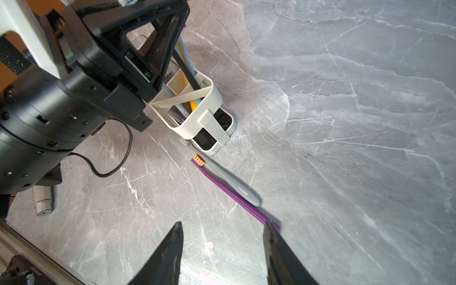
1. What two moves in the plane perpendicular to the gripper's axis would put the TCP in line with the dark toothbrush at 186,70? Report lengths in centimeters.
4.7 centimeters to the left, 7.0 centimeters up.
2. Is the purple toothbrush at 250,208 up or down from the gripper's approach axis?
Down.
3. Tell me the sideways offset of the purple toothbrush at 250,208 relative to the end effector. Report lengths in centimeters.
4.0 centimeters to the right.
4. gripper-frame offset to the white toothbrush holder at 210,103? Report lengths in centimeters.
1.9 centimeters to the left, 3.2 centimeters up, 15.0 centimeters forward.
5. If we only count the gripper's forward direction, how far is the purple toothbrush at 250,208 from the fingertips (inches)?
4.2 inches.
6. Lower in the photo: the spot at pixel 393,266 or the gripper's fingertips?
The spot at pixel 393,266.
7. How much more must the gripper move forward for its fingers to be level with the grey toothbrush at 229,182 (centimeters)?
14.4 centimeters.
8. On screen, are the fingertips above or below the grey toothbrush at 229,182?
Below.
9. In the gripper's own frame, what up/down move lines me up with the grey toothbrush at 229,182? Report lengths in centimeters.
9.1 centimeters down.
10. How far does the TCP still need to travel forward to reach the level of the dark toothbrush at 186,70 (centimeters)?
15.1 centimeters.
